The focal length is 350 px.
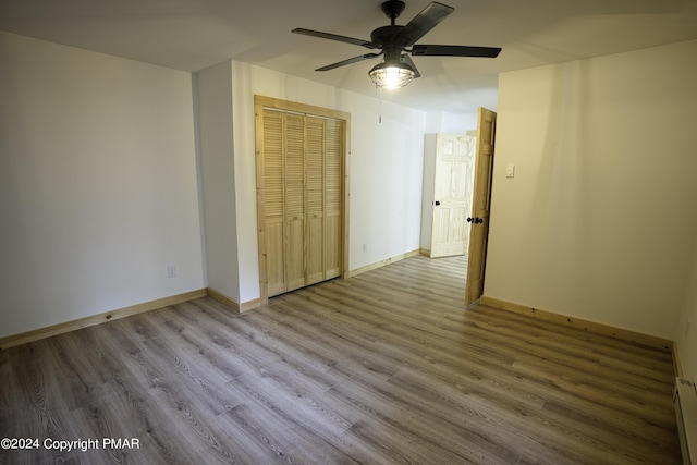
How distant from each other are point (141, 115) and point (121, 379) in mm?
2365

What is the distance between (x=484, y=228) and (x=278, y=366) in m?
2.58

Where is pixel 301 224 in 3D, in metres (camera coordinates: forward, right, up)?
(4.14, -0.56, 0.09)

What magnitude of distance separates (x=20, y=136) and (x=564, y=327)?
4.98 meters

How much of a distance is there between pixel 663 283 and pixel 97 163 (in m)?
4.99

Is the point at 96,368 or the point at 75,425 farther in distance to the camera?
the point at 96,368

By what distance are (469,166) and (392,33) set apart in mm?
4486

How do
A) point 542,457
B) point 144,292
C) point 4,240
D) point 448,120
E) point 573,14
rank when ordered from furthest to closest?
1. point 448,120
2. point 144,292
3. point 4,240
4. point 573,14
5. point 542,457

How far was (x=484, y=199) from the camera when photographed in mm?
3762

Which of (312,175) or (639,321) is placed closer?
(639,321)

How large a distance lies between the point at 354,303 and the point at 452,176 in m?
3.13

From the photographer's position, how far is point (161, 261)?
3.68m

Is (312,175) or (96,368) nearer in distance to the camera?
(96,368)

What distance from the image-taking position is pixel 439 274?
4.94m

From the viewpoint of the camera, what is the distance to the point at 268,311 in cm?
363

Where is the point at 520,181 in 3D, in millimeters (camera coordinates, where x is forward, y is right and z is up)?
(3525, 1723, 514)

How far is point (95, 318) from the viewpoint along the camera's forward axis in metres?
3.27

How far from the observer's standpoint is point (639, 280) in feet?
9.86

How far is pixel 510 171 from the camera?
11.7 ft

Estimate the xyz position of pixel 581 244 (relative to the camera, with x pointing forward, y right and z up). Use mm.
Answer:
(3258, 2158, -111)

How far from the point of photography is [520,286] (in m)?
3.65

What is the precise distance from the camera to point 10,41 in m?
2.66

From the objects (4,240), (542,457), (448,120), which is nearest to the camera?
(542,457)
